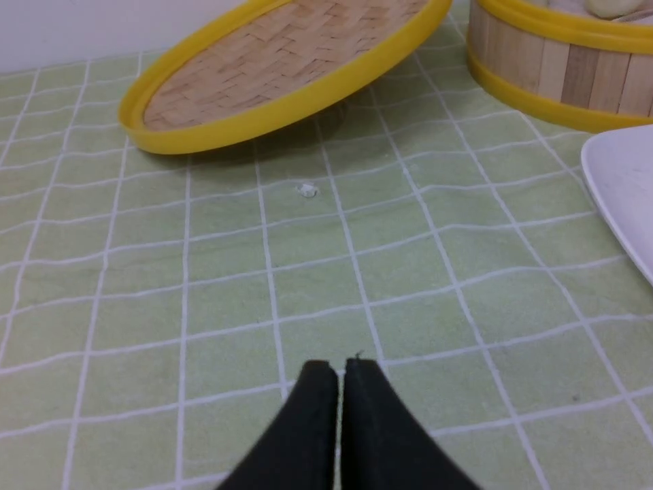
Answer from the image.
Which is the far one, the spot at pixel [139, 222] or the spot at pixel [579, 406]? The spot at pixel [139, 222] is the more distant one.
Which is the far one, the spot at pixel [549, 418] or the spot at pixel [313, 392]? The spot at pixel [549, 418] is the more distant one.
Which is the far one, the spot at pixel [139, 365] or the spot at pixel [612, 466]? The spot at pixel [139, 365] is the more distant one.
